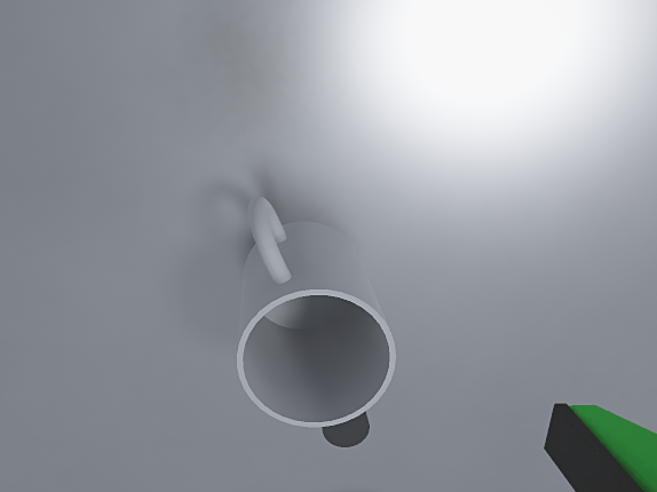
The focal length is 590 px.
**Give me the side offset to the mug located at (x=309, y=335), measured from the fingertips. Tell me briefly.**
About 48 mm to the right.

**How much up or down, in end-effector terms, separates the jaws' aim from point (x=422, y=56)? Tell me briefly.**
Jog 43 mm up.

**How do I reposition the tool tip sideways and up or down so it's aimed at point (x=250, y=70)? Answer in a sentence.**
The offset is 8 mm to the right and 36 mm up.

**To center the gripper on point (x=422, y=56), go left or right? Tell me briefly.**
Right, judging by the image.

